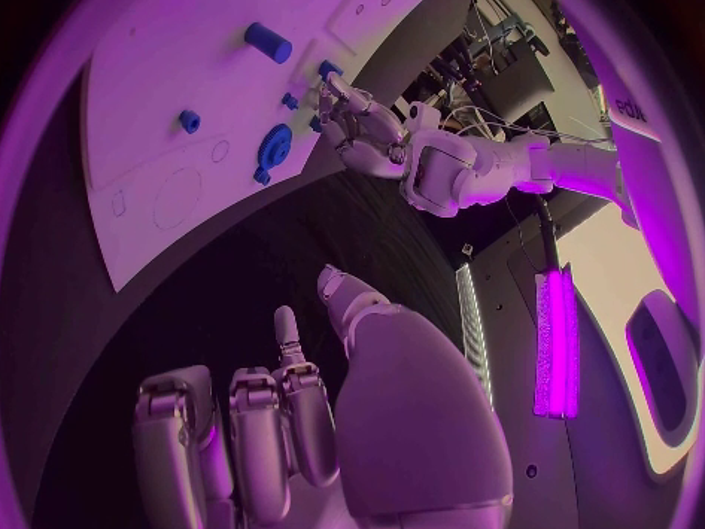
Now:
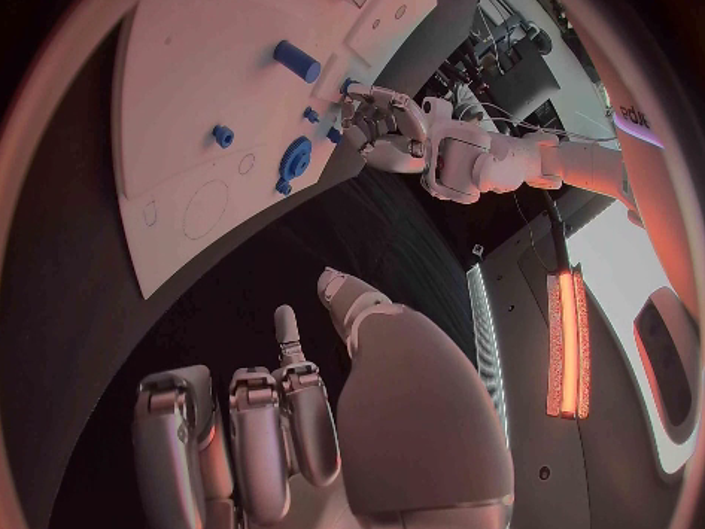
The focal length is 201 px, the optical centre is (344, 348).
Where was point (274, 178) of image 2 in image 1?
[252, 166]
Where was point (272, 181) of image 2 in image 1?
[249, 169]
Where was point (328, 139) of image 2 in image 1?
[311, 128]
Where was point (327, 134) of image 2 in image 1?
[309, 123]
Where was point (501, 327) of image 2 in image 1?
[489, 326]
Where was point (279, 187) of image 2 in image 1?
[257, 176]
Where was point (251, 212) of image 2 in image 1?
[227, 202]
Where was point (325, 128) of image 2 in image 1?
[307, 116]
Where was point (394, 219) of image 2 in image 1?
[383, 216]
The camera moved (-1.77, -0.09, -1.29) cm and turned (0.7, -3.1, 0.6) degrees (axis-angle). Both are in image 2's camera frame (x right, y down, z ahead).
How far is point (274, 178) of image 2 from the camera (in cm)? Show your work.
In image 1: (252, 166)
Lens distortion: too large to triangulate
Depth ≈ 25.2 cm
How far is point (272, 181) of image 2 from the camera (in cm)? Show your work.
In image 1: (249, 169)
Lens distortion: too large to triangulate
Depth ≈ 25.1 cm
